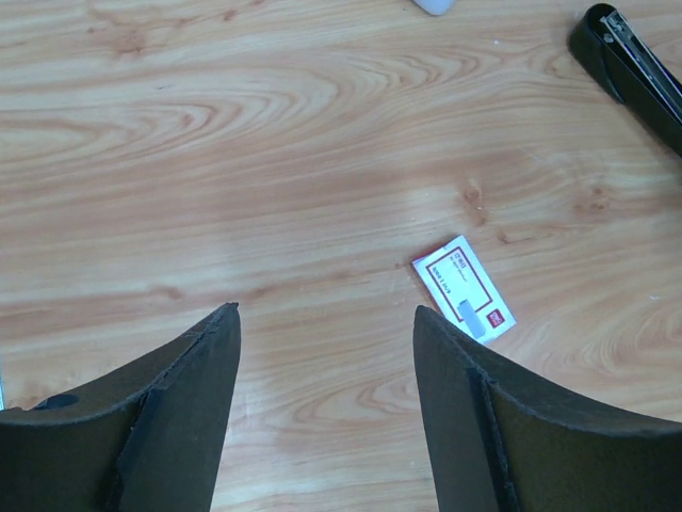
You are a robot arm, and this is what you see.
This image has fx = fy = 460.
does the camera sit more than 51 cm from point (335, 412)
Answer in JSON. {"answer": false}
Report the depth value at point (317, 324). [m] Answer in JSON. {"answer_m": 0.303}
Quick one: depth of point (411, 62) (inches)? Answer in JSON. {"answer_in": 12.7}
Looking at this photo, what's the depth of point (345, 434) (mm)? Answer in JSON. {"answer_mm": 301}
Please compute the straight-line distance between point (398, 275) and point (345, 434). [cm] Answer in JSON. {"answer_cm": 11.0}
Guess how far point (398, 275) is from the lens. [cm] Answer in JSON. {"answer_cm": 31.1}
